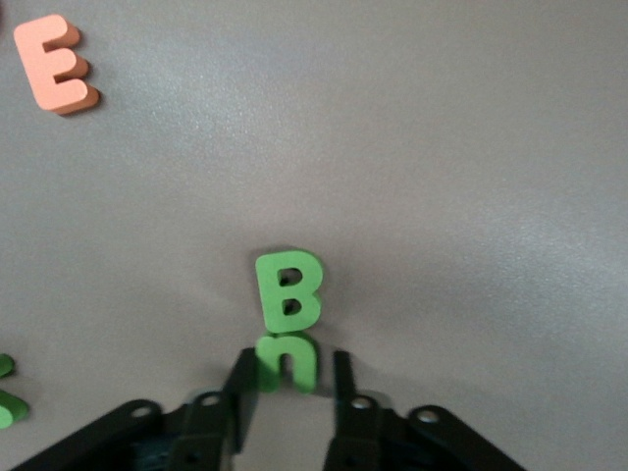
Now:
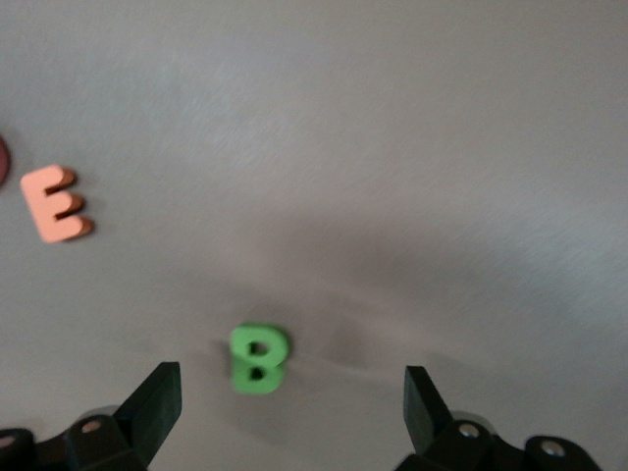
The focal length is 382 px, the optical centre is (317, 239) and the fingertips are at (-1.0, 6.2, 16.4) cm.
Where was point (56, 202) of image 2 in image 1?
[57, 60]
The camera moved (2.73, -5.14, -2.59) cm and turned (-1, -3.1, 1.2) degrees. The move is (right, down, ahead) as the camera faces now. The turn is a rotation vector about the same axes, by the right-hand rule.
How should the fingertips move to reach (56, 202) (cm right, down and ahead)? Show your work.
In image 1: (57, 60)
Lens distortion: small
With the camera's turn undone = (57, 60) rotated by (1, 3.1, -1.2) degrees = (81, 63)
Shift in y = 63 − 202 = -139 px
Pixels from centre = 63 − 239 = -176 px
Depth = (focal length × move down − pixels from centre × move ahead) / shift = (382 × (-5.14) − (-176) × (-2.59)) / (-139) = (-1963.48 − 455.84) / (-139) = -2419.32 / (-139) = 17.4 cm
Right of the camera = (x − centre x) × depth / focal length = (56 − 317) × 17.4 / 382 = -11.9 cm
Down from the camera = (y − centre y) × depth / focal length = (202 − 239) × 17.4 / 382 = -1.7 cm
From the fingertips = (right, down, depth) − fingertips = (-11.9, -1.7, 17.4) − (-1.0, 6.2, 16.4) = (-10.9, -7.9, 1.0) cm
Is that point where the fingertips would close? no
